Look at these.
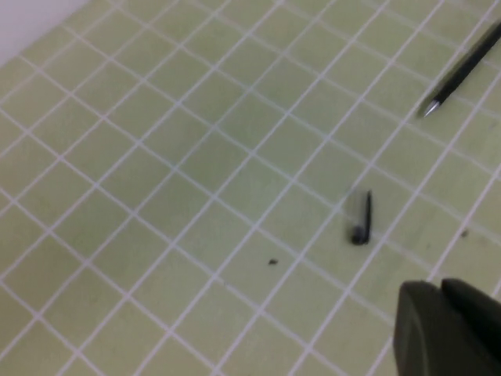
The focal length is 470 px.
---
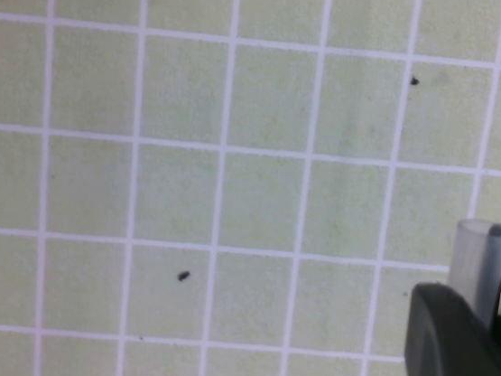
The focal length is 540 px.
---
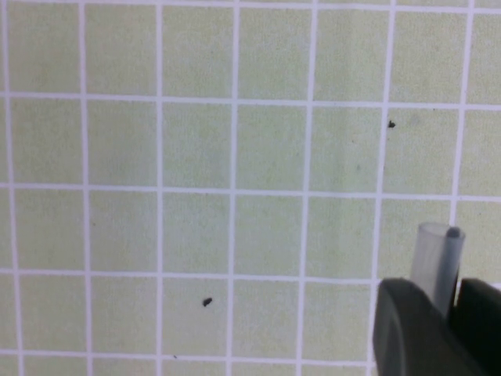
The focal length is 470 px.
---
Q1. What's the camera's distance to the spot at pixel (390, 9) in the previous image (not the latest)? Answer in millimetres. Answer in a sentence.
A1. The camera is 242 millimetres from the spot at pixel (390, 9) in the previous image (not the latest).

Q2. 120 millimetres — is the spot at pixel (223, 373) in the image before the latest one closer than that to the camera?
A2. Nope

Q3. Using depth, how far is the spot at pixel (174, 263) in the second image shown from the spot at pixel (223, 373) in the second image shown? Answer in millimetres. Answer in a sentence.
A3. The distance is about 60 millimetres.

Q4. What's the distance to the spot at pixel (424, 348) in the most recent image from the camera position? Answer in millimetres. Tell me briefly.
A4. Maybe 79 millimetres.

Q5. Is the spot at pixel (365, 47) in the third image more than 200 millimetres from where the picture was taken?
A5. Yep

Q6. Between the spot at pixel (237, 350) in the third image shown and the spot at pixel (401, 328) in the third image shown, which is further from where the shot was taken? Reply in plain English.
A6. The spot at pixel (237, 350) in the third image shown, I'd say.

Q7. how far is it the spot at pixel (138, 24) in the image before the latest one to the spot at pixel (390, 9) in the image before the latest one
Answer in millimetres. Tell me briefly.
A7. approx 112 millimetres

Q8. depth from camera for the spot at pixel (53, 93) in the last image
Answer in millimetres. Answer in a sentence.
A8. The camera is 254 millimetres from the spot at pixel (53, 93) in the last image.

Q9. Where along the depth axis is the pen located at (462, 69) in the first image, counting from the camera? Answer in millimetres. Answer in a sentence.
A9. I'd estimate 390 millimetres.

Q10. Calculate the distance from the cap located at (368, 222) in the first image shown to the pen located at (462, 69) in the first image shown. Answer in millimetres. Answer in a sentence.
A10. That's roughly 159 millimetres.

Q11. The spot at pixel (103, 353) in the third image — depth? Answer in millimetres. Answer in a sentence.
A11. The spot at pixel (103, 353) in the third image sits about 271 millimetres away.

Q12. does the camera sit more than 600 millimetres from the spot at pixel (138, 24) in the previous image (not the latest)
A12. Nope

